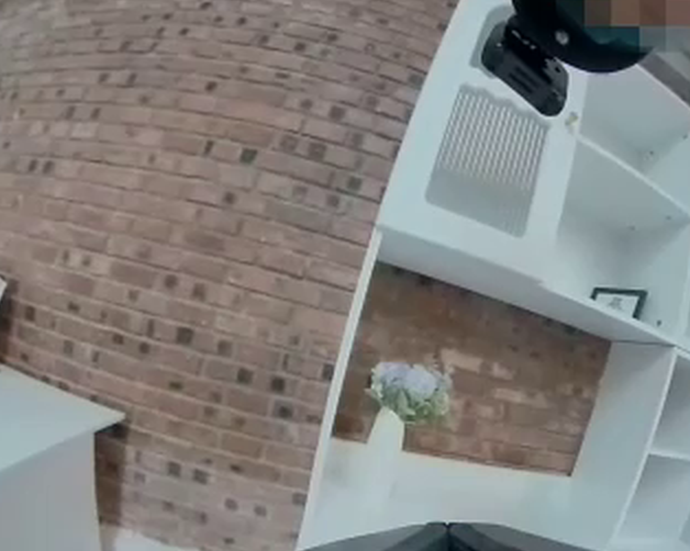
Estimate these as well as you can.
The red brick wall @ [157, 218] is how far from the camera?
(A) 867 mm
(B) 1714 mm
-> (A) 867 mm
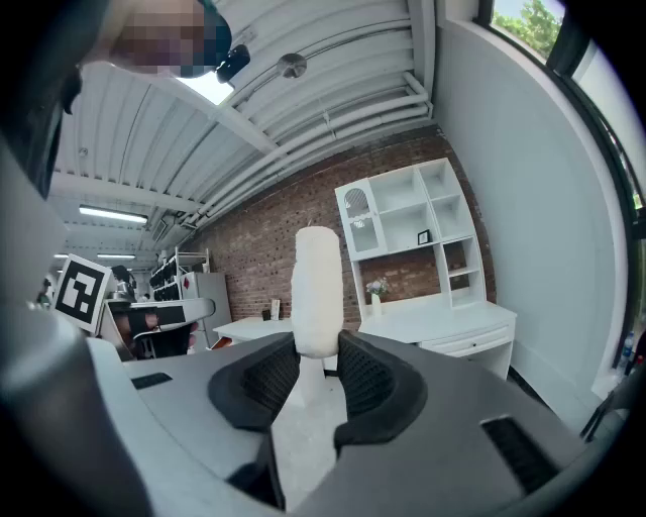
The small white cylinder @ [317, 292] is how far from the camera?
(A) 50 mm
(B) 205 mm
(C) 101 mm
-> (C) 101 mm
